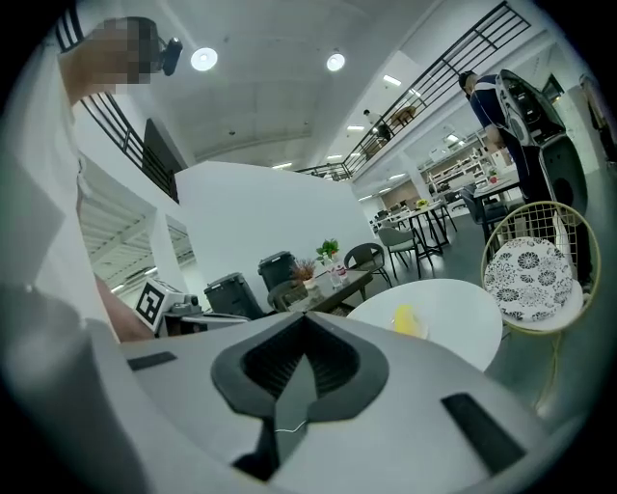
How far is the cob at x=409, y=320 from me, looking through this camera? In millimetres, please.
316 mm
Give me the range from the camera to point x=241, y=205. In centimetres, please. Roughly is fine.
283 cm
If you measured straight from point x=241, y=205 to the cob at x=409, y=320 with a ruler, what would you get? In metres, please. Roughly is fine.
3.17 m
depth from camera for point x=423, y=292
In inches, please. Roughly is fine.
18 in
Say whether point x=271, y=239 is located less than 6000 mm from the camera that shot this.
yes
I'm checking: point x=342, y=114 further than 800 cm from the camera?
no
